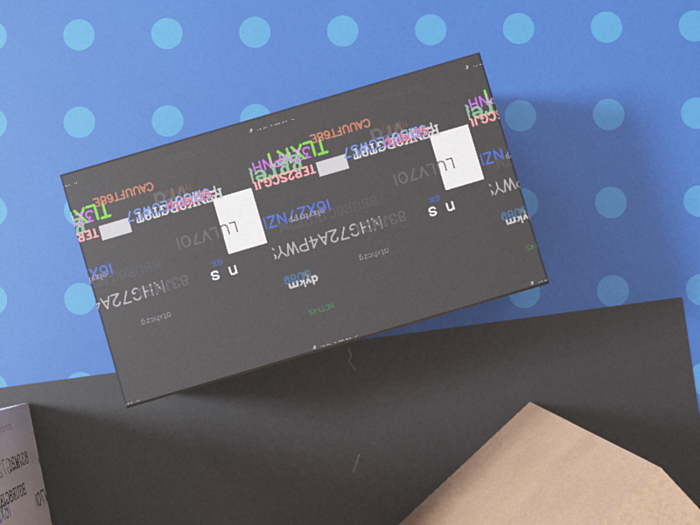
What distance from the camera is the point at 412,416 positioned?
1.320 feet

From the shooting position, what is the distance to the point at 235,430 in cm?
40.2

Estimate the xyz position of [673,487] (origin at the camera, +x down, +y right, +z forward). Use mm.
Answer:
(46, 66, 233)

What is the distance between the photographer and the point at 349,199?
1.111 ft

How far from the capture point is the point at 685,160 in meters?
0.407

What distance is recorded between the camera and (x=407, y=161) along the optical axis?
33.9cm

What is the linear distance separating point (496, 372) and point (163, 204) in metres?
0.138

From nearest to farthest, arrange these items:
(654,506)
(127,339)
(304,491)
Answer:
(654,506)
(127,339)
(304,491)

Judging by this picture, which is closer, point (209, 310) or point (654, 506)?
point (654, 506)

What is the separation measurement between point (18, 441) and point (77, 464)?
0.027m

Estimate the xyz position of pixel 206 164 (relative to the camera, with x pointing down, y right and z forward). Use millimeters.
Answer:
(-29, -43, 339)

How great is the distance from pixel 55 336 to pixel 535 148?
185 millimetres

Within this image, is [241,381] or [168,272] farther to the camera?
[241,381]

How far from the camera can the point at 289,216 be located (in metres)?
0.338

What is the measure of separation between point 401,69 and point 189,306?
12.7 cm

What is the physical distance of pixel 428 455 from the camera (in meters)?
0.402

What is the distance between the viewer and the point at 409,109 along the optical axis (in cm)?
34.0
